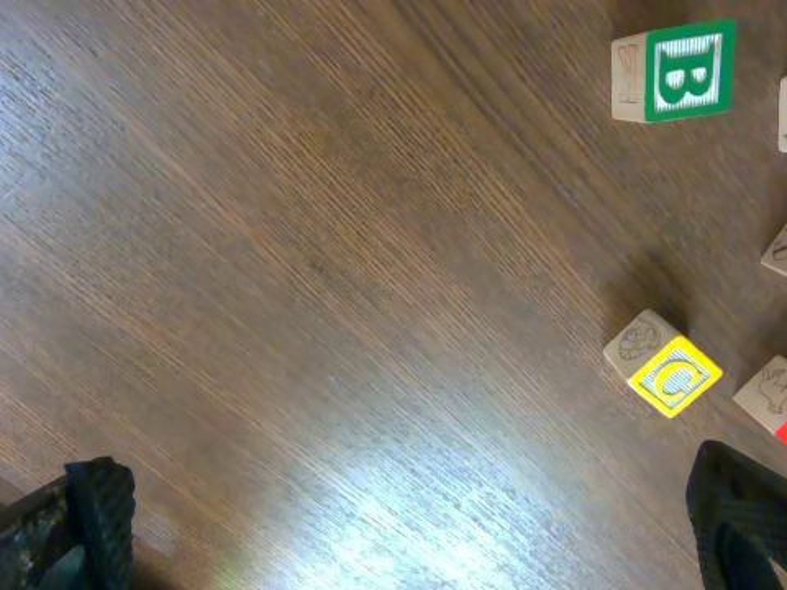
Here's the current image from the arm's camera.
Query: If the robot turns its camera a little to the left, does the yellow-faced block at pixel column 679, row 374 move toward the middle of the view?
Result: No
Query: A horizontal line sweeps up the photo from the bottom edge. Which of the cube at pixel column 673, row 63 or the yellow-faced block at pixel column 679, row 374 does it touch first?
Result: The yellow-faced block
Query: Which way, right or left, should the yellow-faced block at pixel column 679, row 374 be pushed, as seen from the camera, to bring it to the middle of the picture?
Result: Left
